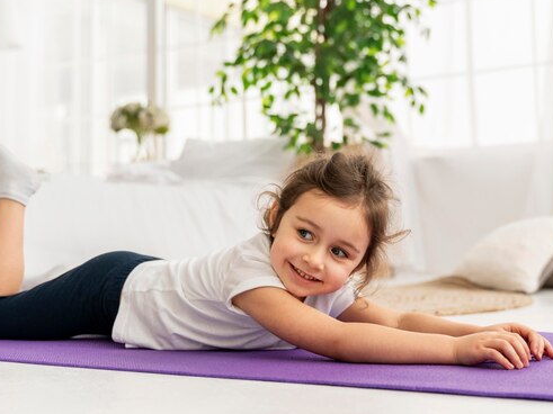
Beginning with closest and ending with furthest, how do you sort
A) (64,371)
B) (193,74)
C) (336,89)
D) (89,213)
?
(64,371)
(89,213)
(336,89)
(193,74)

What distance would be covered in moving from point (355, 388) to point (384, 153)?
3.13 metres

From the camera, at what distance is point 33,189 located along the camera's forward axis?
1.87m

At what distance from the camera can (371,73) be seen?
3.90 meters

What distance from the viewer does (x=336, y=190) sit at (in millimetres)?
1396

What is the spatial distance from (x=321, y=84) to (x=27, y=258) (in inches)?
69.5

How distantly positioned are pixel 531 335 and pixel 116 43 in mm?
4650

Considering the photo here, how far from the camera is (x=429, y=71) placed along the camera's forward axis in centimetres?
443

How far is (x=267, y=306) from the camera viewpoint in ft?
4.52

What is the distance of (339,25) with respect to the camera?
381 centimetres

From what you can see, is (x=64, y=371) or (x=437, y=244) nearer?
(x=64, y=371)

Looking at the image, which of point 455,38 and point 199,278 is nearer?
point 199,278

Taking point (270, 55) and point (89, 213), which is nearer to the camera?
point (89, 213)

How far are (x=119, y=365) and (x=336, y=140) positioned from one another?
10.3 ft

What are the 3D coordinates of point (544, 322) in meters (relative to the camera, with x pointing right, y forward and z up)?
(0.69, 2.18, -0.30)

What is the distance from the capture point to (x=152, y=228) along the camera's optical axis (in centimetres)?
313

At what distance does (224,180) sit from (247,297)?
7.85 ft

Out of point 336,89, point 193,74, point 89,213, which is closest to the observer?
point 89,213

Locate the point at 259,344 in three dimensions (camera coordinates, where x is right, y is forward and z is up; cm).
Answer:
(-3, 160, -27)

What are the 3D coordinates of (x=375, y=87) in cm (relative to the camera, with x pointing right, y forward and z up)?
(47, 394, 56)

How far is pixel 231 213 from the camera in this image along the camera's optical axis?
3459 mm

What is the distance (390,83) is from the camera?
12.9ft

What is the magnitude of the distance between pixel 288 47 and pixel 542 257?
147 centimetres
